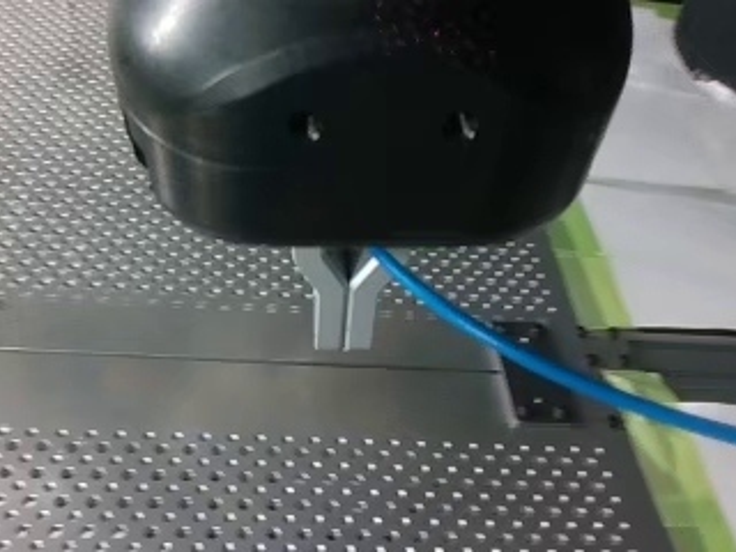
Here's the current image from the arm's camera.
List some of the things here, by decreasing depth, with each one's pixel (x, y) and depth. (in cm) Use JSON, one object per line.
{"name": "green tape", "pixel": [594, 295], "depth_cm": 64.7}
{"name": "black metal bracket", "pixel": [534, 399], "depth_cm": 55.6}

